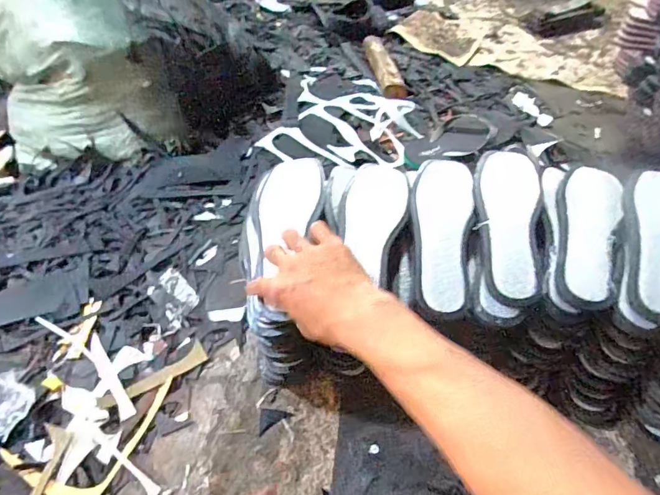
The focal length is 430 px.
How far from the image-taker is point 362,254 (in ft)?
1.67

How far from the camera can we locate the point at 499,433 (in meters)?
0.26

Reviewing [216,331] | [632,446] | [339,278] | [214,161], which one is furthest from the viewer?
[214,161]

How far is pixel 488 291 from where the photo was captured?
495 millimetres

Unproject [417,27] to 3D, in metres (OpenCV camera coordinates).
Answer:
(0.276, -0.696, 1.359)

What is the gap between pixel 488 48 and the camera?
1.27m

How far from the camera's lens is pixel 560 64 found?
1212 mm

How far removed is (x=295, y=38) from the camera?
1209 mm

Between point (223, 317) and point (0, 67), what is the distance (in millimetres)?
712

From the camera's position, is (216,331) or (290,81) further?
(290,81)

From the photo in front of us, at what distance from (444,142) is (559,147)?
266 millimetres

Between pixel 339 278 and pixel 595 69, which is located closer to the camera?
pixel 339 278

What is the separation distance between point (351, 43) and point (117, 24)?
61.0 centimetres

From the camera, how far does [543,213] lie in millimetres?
545

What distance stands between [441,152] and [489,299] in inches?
21.44

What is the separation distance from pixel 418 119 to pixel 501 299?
0.65 metres

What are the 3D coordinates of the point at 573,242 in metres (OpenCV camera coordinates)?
(0.293, -0.006, 0.510)

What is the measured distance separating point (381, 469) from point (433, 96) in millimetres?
886

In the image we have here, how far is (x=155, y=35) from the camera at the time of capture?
3.002 ft

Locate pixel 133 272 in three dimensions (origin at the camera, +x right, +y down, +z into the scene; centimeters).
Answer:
(-33.6, 4.3, 75.5)

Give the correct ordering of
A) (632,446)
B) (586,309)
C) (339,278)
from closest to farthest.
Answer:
(339,278), (586,309), (632,446)

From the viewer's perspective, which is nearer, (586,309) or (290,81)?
(586,309)

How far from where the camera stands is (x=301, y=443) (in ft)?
1.96
